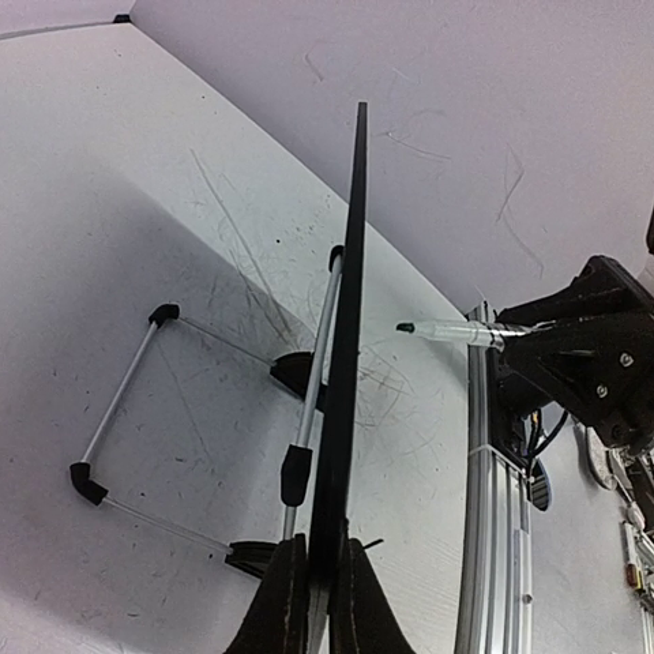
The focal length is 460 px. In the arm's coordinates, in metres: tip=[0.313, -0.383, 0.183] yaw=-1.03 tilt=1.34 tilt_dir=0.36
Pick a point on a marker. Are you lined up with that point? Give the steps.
Marker: pixel (481, 334)
Spot straight below the gripper: (111, 619)
Offset right in the picture ≈ 0.068 m
Offset up in the picture ≈ 0.098 m
Picture right, in the arm's axes = (cos(yaw), sin(yaw)) = (cos(-1.03), sin(-1.03)) = (0.515, -0.857)
Picture up, in the arm's axes = (-sin(yaw), cos(yaw)) = (0.857, 0.515)
Move = offset right · picture right + offset up · picture up = 0.068 · (0.515, -0.857) + 0.098 · (0.857, 0.515) = (0.119, -0.008) m
Target = tip + move = (0.313, -0.383) + (0.119, -0.008) = (0.432, -0.391) m
Distance to move = √(0.119² + (-0.008)²) = 0.119 m
Lined up (within 0.02 m)? 0.119 ≥ 0.02, so no
